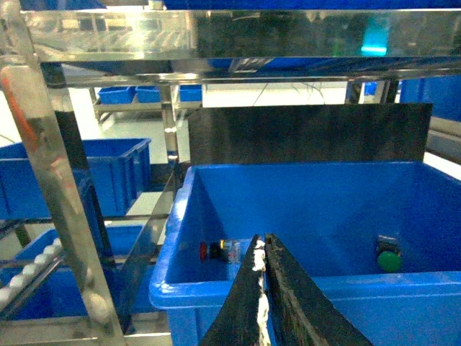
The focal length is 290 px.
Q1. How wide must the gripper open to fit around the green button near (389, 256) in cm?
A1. roughly 3.9 cm

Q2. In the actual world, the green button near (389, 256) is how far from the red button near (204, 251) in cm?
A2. roughly 33.2 cm

